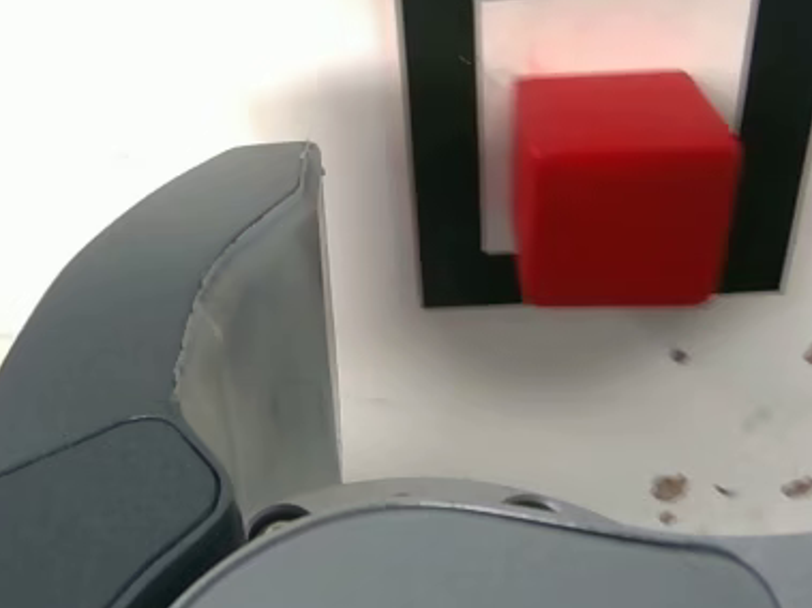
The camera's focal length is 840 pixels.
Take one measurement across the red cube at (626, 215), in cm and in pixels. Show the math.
Real size ≈ 5.3 cm
Opposite edges: (626, 73), (626, 305)
Size in the image = 305 - 73 = 232 px
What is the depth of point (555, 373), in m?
0.25
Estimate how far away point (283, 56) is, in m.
0.20
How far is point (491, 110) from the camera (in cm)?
20.6
